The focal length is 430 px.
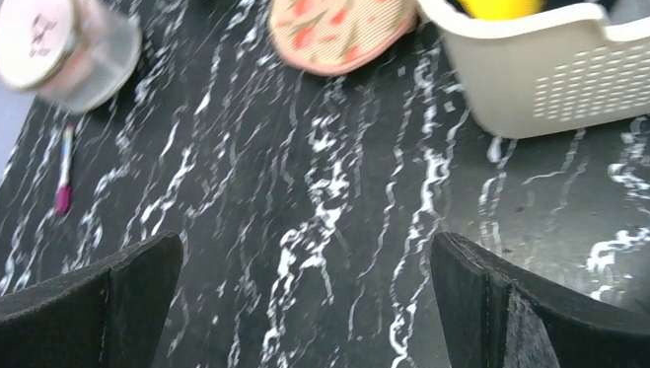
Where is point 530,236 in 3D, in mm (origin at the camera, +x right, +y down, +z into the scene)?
(177, 45, 366)

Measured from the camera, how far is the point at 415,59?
45.7cm

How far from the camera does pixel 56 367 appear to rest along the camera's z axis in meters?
0.08

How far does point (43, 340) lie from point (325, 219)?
0.38 m

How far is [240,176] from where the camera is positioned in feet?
1.68

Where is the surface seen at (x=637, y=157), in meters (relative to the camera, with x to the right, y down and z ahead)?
(0.258, -0.022, 0.348)

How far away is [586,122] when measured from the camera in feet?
1.16

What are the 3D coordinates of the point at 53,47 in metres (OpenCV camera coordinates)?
(-0.365, -0.183, 0.575)

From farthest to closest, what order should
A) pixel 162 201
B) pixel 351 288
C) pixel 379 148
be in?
1. pixel 162 201
2. pixel 379 148
3. pixel 351 288

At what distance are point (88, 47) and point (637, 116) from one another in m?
0.64

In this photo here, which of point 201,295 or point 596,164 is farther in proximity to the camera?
point 201,295

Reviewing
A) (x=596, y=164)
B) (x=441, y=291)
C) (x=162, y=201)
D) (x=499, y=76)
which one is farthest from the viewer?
(x=162, y=201)

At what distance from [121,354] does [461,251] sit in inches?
3.63

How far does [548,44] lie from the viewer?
235 mm

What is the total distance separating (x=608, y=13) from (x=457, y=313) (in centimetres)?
32.0

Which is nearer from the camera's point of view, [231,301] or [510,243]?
[510,243]

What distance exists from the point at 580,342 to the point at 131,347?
0.333ft

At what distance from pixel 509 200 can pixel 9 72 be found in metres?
0.67

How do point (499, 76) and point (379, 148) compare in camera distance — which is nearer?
point (499, 76)

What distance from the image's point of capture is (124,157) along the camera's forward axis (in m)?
0.60

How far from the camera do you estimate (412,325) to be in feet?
1.26

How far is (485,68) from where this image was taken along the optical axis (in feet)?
0.90

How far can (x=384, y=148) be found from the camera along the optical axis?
444mm
